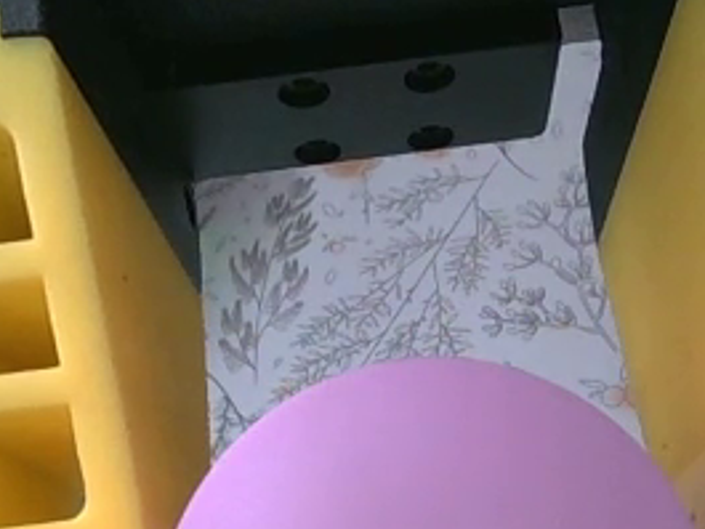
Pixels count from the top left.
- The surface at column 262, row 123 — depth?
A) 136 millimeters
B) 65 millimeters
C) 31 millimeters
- A)
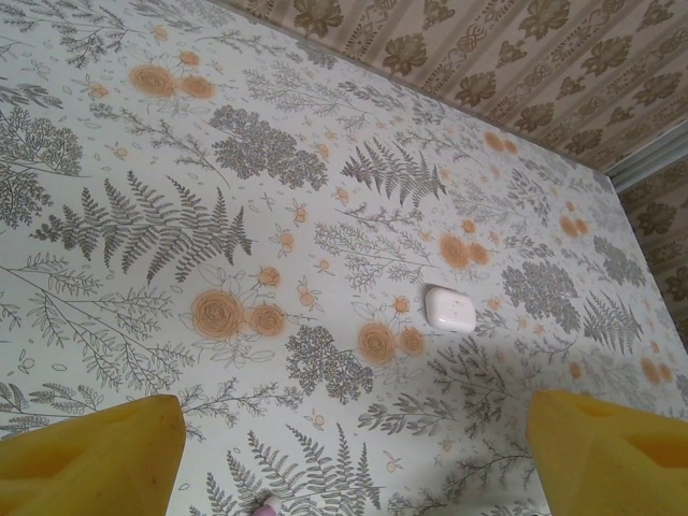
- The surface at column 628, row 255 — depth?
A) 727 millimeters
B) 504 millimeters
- A)
